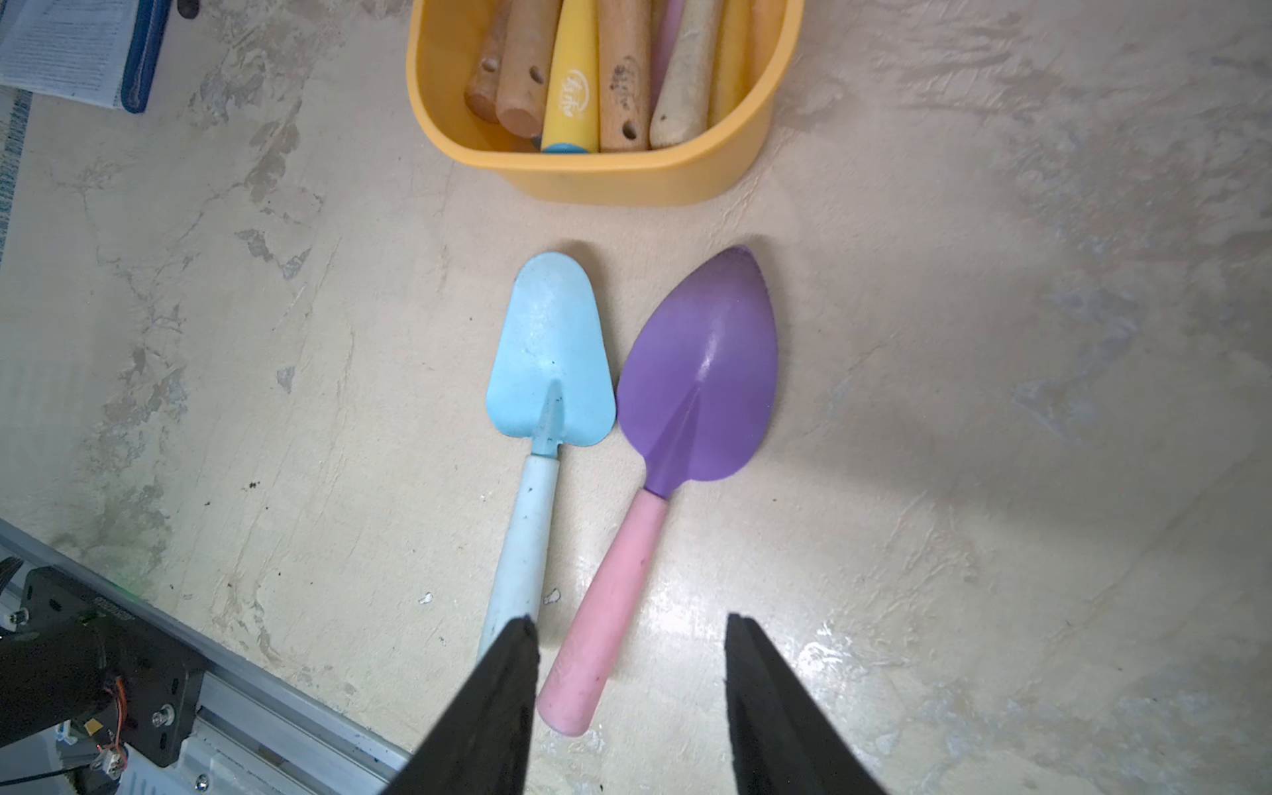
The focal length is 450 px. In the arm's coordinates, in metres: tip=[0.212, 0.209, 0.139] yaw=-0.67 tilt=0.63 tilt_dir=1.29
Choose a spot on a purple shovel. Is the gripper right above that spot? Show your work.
Purple shovel: at (698, 370)
Going straight down, the gripper lands at: (702, 536)
Error right in the picture ≈ 0.001 m
Error up in the picture ≈ 0.075 m
Picture right, in the arm's axes = (cos(yaw), sin(yaw)) = (cos(-0.67), sin(-0.67)) = (0.784, -0.621)
Picture up, in the arm's axes = (-sin(yaw), cos(yaw)) = (0.621, 0.784)
Move = error right × picture right + error up × picture up = 0.001 × (0.784, -0.621) + 0.075 × (0.621, 0.784) = (0.047, 0.058) m
Goal = tip + move = (0.212, 0.209) + (0.047, 0.058) = (0.259, 0.267) m
Distance to move = √(0.047² + 0.058²) = 0.075 m
Lined up (within 0.02 m)? 0.075 ≥ 0.02, so no
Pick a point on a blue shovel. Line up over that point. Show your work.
Blue shovel: at (552, 357)
Going straight down, the gripper lands at: (702, 536)
Error right in the picture ≈ -0.078 m
Error up in the picture ≈ 0.085 m
Picture right, in the arm's axes = (cos(yaw), sin(yaw)) = (cos(-0.67), sin(-0.67)) = (0.784, -0.621)
Picture up, in the arm's axes = (-sin(yaw), cos(yaw)) = (0.621, 0.784)
Move = error right × picture right + error up × picture up = -0.078 × (0.784, -0.621) + 0.085 × (0.621, 0.784) = (-0.008, 0.115) m
Goal = tip + move = (0.212, 0.209) + (-0.008, 0.115) = (0.204, 0.324) m
Distance to move = √((-0.008)² + 0.115²) = 0.115 m
Already lined up (within 0.02 m)? 0.115 ≥ 0.02, so no
